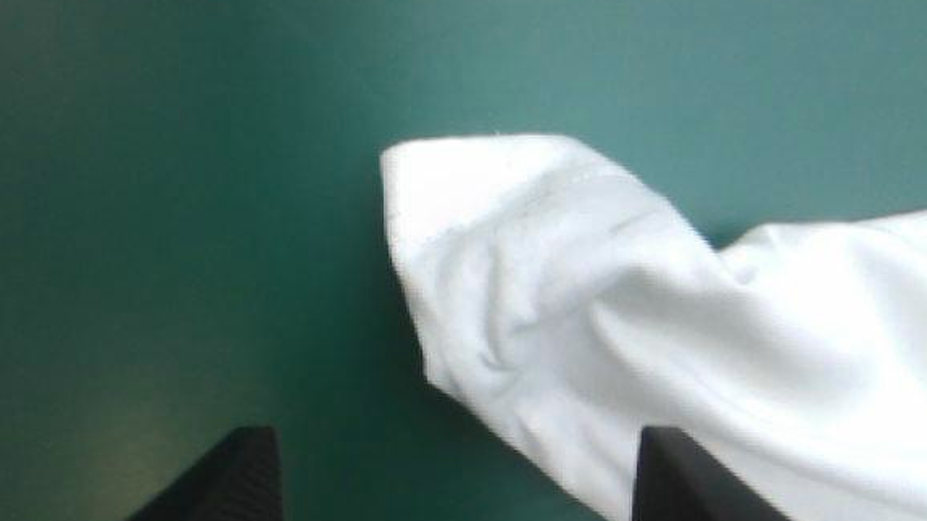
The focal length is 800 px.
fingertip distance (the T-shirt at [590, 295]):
0.068 m.
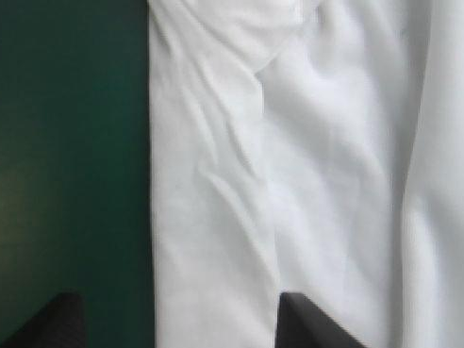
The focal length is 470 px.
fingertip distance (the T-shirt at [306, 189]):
0.087 m.
